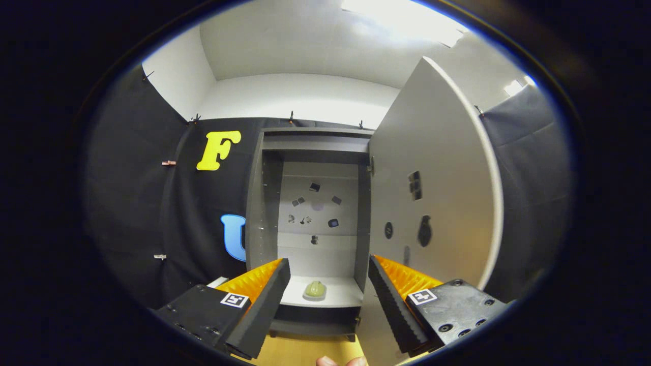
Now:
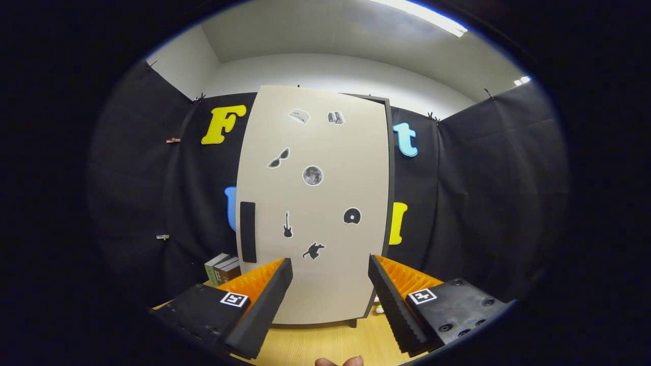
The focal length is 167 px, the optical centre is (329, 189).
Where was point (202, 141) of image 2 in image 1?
[198, 167]
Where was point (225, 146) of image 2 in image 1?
[221, 172]
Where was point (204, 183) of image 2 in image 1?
[200, 209]
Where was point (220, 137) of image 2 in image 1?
[215, 164]
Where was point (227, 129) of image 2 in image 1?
[222, 156]
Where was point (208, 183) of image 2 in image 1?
[204, 209]
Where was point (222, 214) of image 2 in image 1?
[219, 240]
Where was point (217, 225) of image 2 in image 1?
[215, 250]
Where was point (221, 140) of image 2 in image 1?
[216, 167]
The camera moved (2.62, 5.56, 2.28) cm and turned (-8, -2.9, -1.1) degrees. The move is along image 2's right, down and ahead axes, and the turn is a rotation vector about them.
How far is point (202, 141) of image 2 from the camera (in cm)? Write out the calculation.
In image 1: (198, 167)
Lens distortion: too large to triangulate
Estimated depth ~ 90.2 cm
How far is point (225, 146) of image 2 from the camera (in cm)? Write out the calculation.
In image 1: (221, 172)
Lens distortion: too large to triangulate
Estimated depth ~ 91.5 cm
